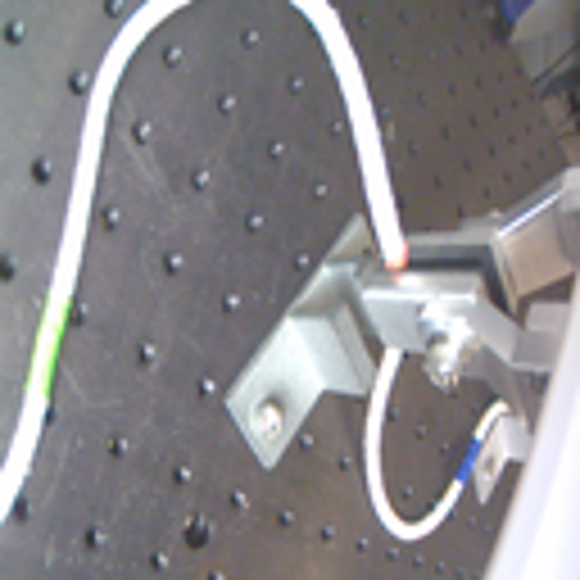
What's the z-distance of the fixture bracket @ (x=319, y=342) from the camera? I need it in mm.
Around 176 mm.
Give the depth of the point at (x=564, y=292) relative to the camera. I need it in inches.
Around 14.4 in.
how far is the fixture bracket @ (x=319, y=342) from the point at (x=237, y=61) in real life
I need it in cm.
Around 8.5 cm.
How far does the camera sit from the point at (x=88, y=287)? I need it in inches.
Around 5.5 in.
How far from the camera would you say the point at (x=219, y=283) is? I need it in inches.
Around 6.6 in.
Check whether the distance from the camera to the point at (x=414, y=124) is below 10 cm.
No.
